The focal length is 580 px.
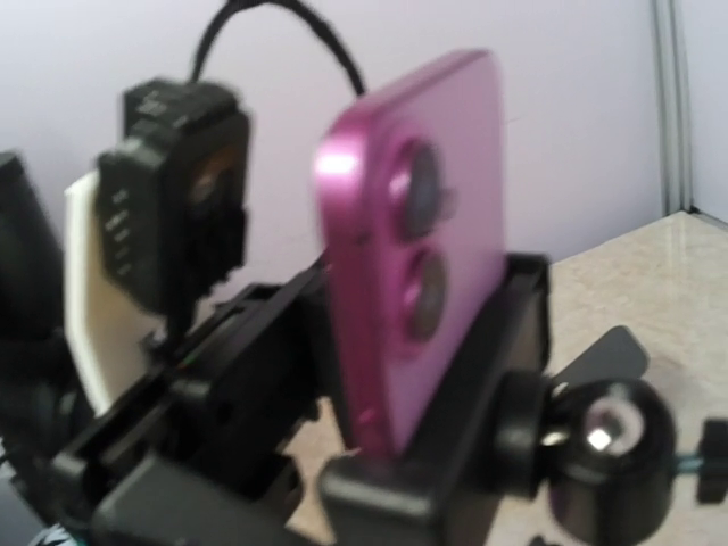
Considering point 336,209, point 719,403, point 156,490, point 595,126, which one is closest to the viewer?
point 336,209

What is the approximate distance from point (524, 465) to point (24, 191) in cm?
17.4

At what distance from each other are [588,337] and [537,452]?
49.8 centimetres

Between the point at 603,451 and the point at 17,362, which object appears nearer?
the point at 603,451

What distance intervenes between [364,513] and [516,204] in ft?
2.16

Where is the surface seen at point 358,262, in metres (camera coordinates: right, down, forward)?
(0.000, -0.001, 0.076)

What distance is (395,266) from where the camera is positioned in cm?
8.2

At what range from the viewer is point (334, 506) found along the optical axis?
0.09 metres

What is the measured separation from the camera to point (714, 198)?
0.70 metres

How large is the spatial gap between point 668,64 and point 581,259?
277 mm

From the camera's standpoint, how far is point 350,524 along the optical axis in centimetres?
9.5

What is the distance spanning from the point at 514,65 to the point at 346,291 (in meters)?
0.63

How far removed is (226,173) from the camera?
0.14 m

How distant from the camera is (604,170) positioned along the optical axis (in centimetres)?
72.2

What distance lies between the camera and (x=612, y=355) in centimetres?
45.0

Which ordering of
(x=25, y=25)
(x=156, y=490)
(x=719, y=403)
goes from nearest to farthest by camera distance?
1. (x=156, y=490)
2. (x=719, y=403)
3. (x=25, y=25)

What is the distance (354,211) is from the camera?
0.07 meters

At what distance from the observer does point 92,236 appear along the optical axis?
0.13m

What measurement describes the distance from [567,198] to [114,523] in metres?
0.70

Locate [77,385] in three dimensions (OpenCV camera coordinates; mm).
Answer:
(-97, 38, 187)

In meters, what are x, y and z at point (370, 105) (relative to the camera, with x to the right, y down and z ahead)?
(0.002, -0.023, 0.079)

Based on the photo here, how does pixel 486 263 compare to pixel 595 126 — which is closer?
pixel 486 263
